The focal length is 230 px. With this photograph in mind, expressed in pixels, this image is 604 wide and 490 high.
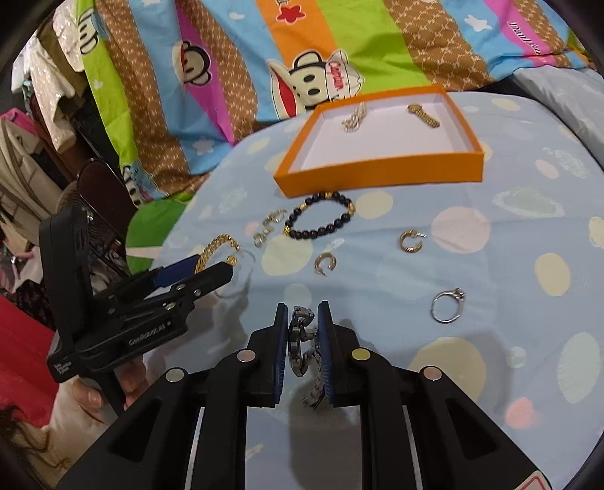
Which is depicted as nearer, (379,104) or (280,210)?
(280,210)

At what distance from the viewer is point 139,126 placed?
462 mm

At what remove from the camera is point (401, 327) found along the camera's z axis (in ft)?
0.429

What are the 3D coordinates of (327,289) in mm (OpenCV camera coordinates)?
(18, 27, 172)

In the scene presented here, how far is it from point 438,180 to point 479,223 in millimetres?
56

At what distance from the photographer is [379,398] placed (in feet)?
0.185

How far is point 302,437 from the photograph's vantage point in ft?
0.375

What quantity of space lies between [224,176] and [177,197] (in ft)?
0.959

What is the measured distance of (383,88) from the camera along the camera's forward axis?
0.371 metres

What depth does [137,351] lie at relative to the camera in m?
0.102

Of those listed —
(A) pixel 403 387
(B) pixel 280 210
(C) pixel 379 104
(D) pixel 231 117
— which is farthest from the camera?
(D) pixel 231 117

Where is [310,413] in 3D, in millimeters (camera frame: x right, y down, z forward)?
(5, 101, 123)

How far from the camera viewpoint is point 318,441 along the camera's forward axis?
10.9cm

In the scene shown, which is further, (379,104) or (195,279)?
(379,104)

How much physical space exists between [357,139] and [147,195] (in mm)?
590

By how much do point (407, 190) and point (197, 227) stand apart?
11.50 inches

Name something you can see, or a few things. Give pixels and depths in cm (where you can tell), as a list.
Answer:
- bangle (215, 247)
- box (378, 173): 19.3 cm
- silver link bracelet (300, 339)
- silver ring (447, 305)

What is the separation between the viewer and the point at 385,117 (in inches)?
11.14
